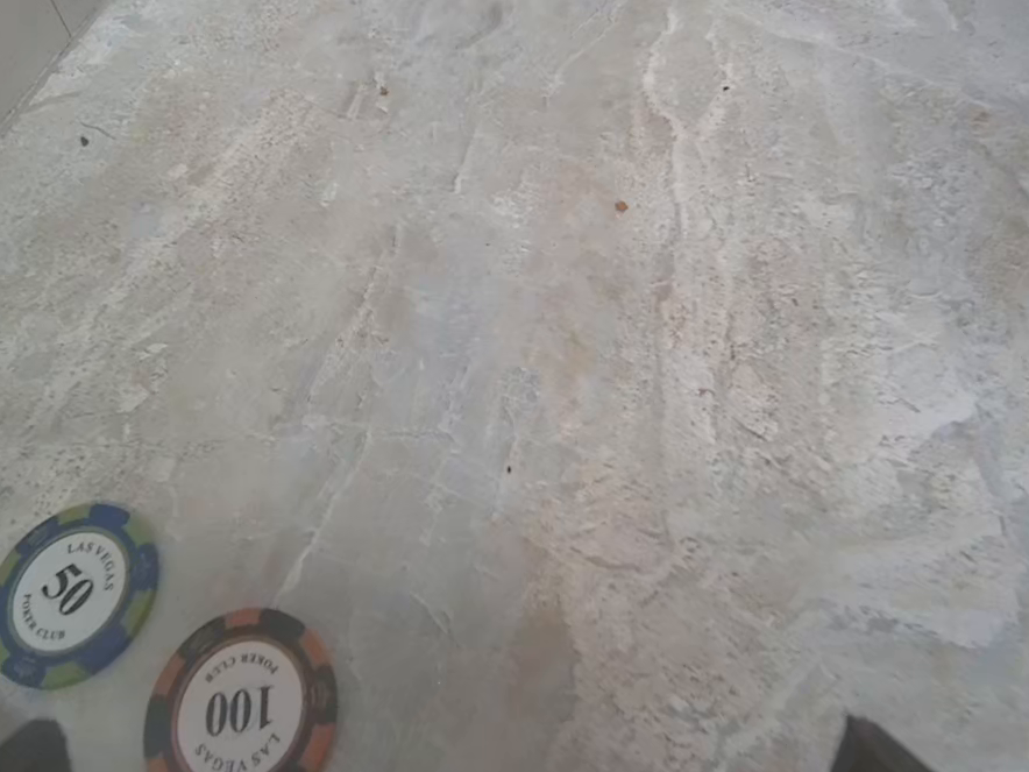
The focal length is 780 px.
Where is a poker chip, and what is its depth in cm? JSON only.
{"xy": [240, 723], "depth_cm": 15.8}
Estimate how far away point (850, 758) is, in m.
0.09
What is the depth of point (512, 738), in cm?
15.2
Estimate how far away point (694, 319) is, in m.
0.21
